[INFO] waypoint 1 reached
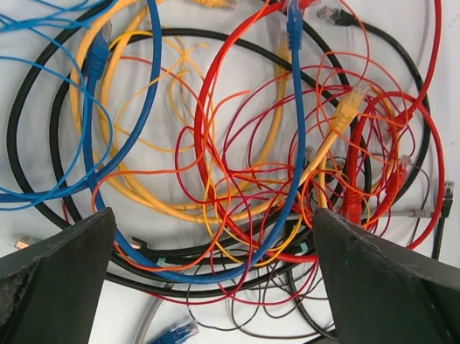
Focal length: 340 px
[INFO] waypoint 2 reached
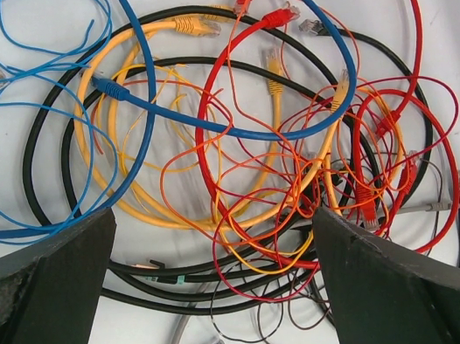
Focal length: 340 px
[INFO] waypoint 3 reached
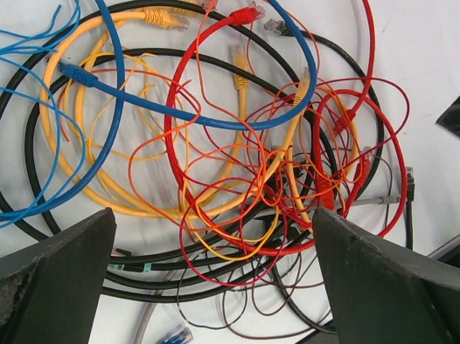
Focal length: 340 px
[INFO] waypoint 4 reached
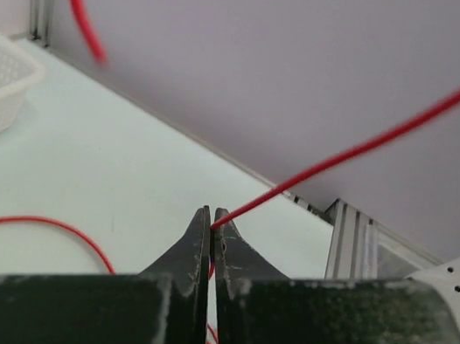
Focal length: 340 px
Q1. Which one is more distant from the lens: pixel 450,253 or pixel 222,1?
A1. Pixel 450,253.

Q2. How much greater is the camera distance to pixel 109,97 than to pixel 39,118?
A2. About 11cm.

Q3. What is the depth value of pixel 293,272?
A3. About 52cm.

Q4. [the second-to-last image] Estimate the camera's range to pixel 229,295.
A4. About 31cm.

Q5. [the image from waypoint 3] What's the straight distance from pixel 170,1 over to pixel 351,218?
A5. About 30cm.

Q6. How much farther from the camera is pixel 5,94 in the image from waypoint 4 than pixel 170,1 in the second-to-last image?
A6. 9cm.

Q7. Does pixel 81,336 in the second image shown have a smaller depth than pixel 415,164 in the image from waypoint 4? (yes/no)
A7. Yes.

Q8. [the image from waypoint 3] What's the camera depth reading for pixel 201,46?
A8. About 32cm.

